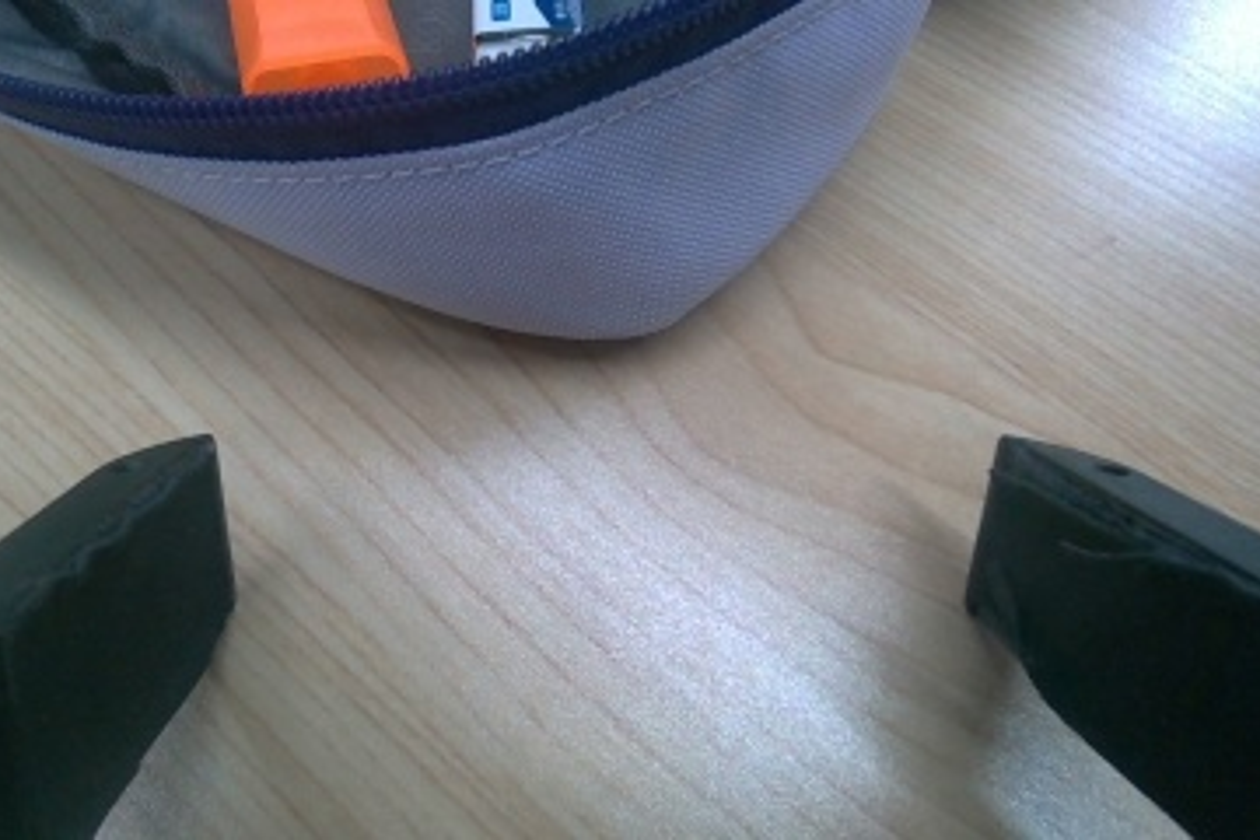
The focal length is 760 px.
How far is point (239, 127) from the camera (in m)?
0.082
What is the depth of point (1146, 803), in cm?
8.6
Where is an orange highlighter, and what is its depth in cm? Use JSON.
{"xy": [313, 43], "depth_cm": 10.6}
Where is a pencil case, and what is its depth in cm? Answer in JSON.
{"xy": [551, 187], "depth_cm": 8.5}
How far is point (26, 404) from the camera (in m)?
0.109
